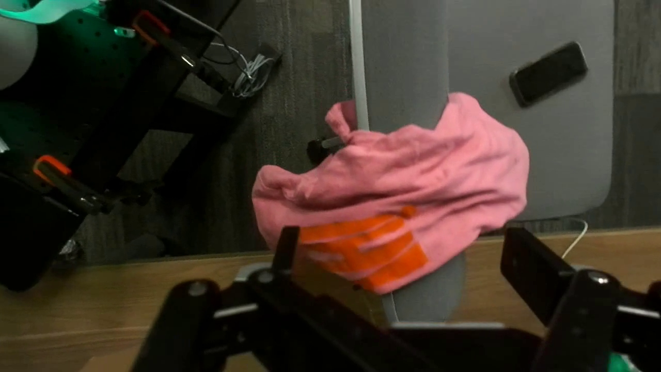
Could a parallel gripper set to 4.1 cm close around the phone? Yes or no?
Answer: No.
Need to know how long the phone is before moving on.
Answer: 16.0 cm.
